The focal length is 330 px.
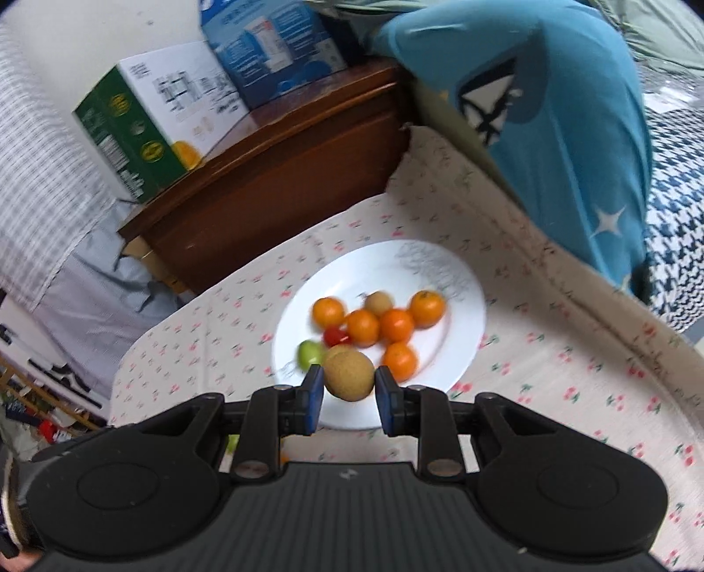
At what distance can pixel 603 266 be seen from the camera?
0.160 metres

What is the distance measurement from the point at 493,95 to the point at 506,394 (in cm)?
20.8

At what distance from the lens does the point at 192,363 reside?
38.7 centimetres

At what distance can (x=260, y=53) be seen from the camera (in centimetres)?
47.4

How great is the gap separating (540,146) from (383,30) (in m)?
0.352

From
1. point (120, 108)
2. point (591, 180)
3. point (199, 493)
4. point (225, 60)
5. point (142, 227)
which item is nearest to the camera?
point (199, 493)

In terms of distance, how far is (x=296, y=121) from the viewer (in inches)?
14.15

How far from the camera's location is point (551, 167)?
152 mm

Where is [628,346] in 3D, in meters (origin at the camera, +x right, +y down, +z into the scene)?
(0.192, 0.035, 0.162)

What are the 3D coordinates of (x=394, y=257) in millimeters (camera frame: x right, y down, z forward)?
(48, -41, 342)

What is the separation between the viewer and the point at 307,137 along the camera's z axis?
38.8 centimetres

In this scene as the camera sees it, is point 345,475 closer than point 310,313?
Yes

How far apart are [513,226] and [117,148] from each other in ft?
1.606

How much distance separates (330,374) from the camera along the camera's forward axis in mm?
138

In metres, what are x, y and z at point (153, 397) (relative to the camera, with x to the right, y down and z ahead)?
(-0.269, 0.140, 0.381)

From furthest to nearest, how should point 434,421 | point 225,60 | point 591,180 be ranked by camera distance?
point 225,60 > point 591,180 > point 434,421

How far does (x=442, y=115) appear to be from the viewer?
301 millimetres

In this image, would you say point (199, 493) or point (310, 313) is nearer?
point (199, 493)

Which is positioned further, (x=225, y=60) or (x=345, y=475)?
(x=225, y=60)

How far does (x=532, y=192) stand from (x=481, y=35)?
10.9cm

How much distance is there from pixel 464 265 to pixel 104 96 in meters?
0.486

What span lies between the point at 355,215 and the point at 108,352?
0.664 metres

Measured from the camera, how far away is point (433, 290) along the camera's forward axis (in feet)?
0.983
